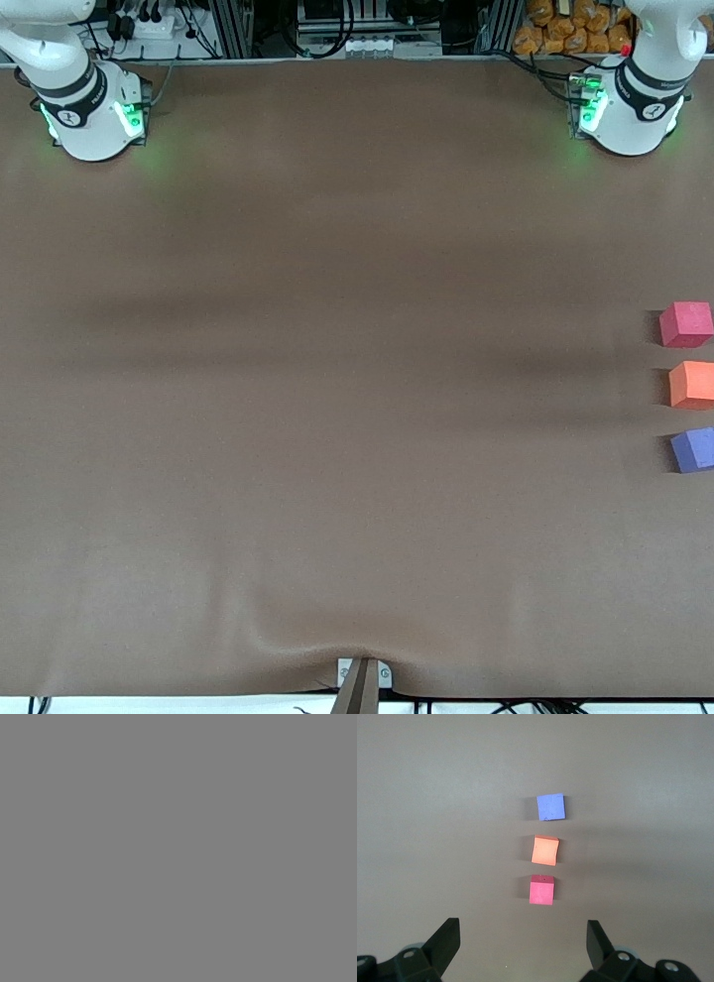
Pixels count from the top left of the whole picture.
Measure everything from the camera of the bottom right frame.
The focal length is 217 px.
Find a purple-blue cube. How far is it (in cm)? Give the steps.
Position in the image: (550, 807)
Endpoints: (537, 808), (564, 806)
Apparent span = sqrt((564 - 537)**2 + (808 - 806)**2) = 27 px
Actual span ~ 6.3 cm
Distance from the camera = focal length * actual span / apparent span = 217 * 6.3 / 27 = 50.6 cm
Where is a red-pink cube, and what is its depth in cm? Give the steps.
Position in the image: (541, 890)
Endpoints: (540, 904), (543, 875)
Apparent span = sqrt((543 - 540)**2 + (904 - 875)**2) = 29 px
Actual span ~ 7.7 cm
Distance from the camera = focal length * actual span / apparent span = 217 * 7.7 / 29 = 57.6 cm
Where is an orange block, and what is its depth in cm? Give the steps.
Position in the image: (545, 850)
Endpoints: (533, 848), (557, 852)
Apparent span = sqrt((557 - 533)**2 + (852 - 848)**2) = 24 px
Actual span ~ 5.9 cm
Distance from the camera = focal length * actual span / apparent span = 217 * 5.9 / 24 = 53.3 cm
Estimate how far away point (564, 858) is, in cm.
59.5
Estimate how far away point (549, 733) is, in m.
0.534
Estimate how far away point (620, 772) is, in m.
0.547
